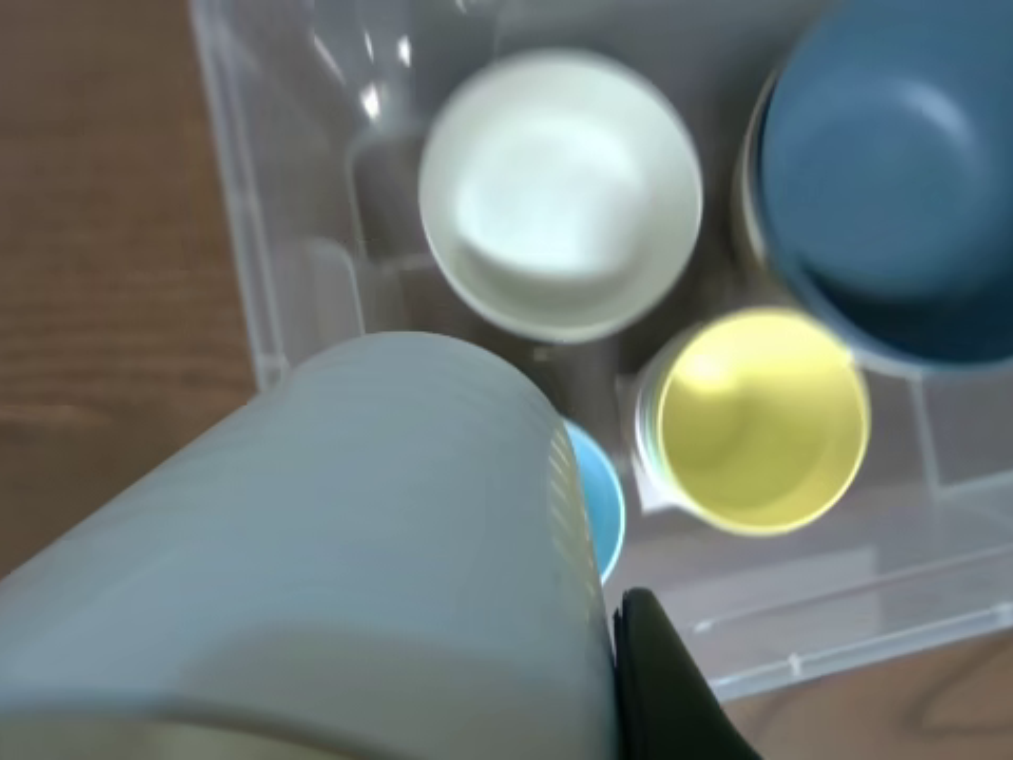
Operator: For the quickest grab of the blue cup @ (944, 161), should the gripper parked at the left or right edge of the picture be used?
A: right
B: left
Robot: A: right
Operator: Which way in the image would the yellow cup @ (760, 391) need to slide to cover the blue cup @ (944, 161), left or right?
A: right
B: left
Robot: A: right
Operator: Measuring x from the photo's centre, increasing to the right, is the yellow cup @ (760, 391)'s horizontal error positive or negative?
A: negative
B: positive
Robot: B: positive
